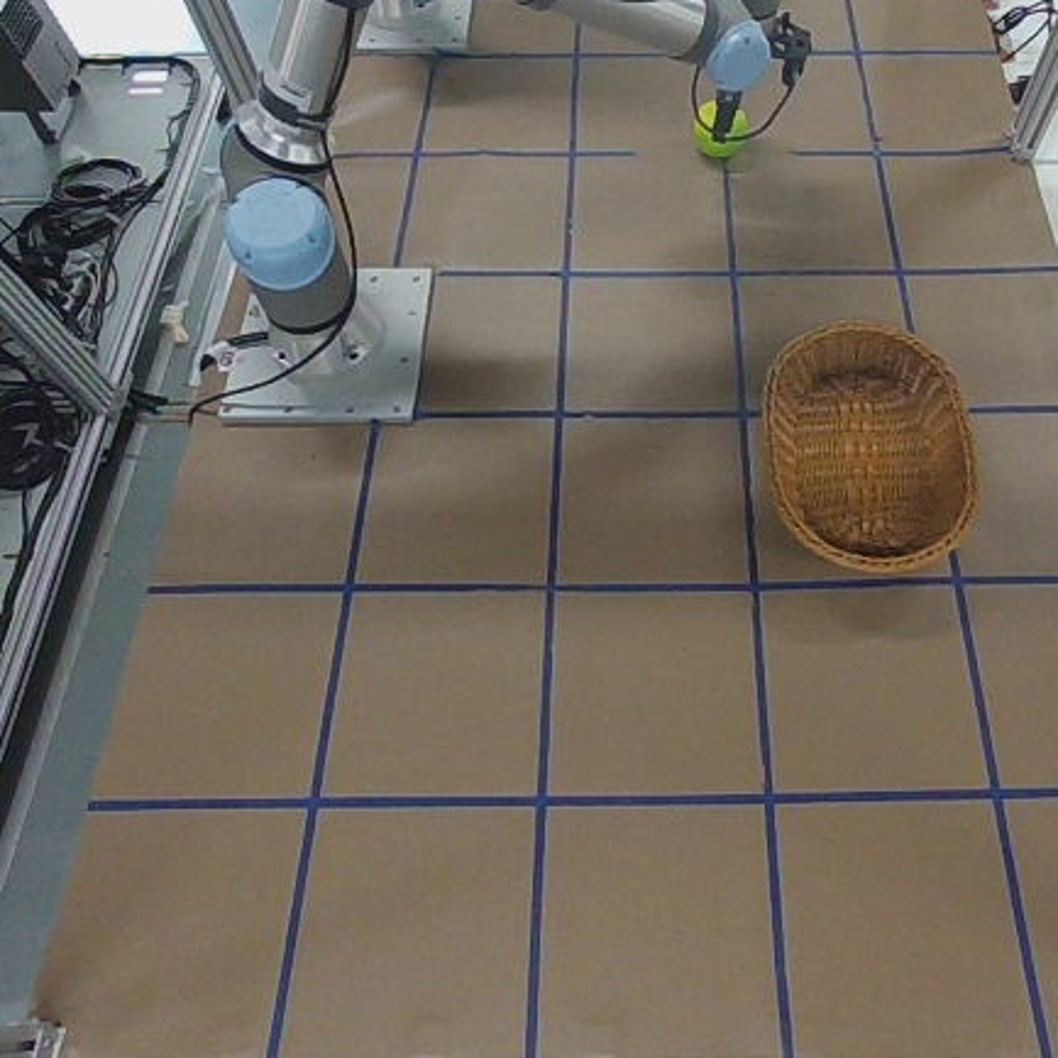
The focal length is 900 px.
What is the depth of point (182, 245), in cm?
228.3
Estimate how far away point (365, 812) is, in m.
0.942
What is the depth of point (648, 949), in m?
0.875
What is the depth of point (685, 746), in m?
0.972
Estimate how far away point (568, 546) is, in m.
1.089
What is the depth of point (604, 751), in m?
0.972
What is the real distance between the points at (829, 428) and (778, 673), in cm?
32.2
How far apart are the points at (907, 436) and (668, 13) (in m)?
0.569
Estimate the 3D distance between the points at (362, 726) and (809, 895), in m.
0.500
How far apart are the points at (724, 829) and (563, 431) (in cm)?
51.7
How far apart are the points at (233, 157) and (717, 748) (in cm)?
89.7
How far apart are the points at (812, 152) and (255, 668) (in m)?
1.078
